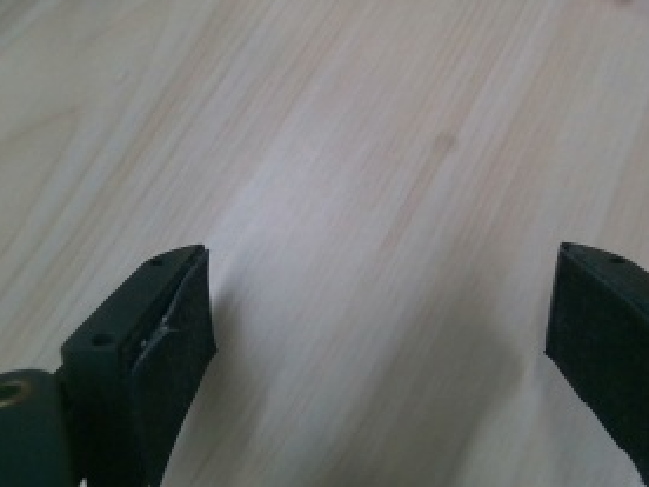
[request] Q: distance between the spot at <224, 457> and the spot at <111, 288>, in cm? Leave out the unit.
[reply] 4.6
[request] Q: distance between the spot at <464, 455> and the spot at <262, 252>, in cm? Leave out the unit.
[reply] 6.3
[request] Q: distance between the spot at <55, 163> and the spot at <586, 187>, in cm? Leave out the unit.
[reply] 13.3
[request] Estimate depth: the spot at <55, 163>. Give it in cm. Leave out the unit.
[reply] 12.7
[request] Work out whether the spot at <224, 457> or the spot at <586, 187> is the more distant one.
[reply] spot at <586, 187>
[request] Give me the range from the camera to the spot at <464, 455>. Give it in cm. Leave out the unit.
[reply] 10.9
